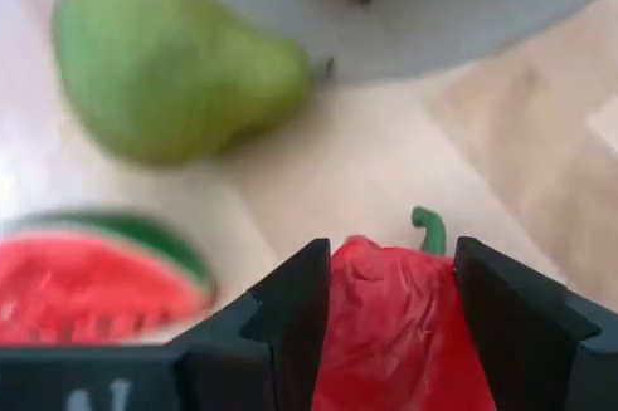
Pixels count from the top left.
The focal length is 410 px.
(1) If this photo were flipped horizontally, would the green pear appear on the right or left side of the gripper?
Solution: right
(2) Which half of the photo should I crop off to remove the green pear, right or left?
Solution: left
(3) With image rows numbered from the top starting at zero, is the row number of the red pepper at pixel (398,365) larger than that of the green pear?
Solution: yes
